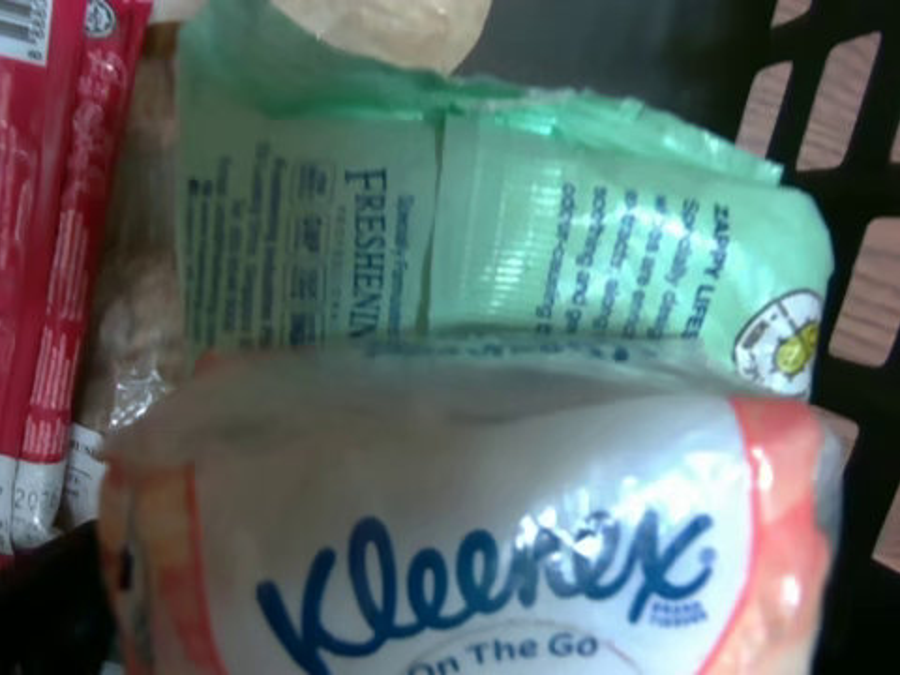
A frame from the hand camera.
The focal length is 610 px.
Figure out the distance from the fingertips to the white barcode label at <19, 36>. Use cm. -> 13.0 centimeters
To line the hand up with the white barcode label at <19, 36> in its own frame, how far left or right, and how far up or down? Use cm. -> left 8.4 centimeters, then up 7.4 centimeters
